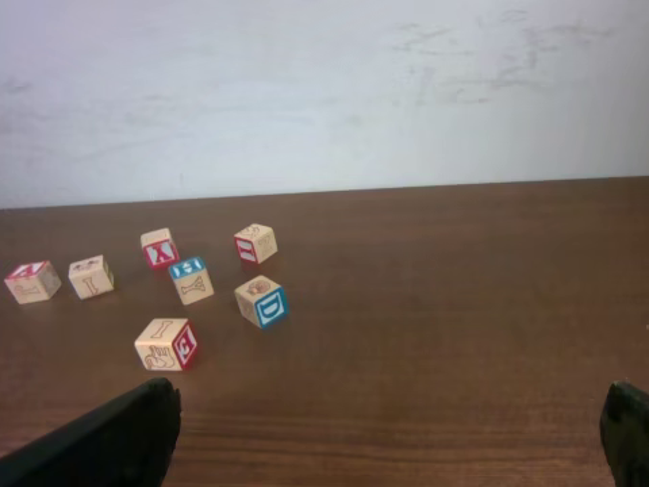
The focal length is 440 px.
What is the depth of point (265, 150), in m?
0.622
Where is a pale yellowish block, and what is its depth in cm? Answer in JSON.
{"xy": [89, 275], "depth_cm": 43.9}
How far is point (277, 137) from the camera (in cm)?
61.2
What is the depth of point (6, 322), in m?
0.422
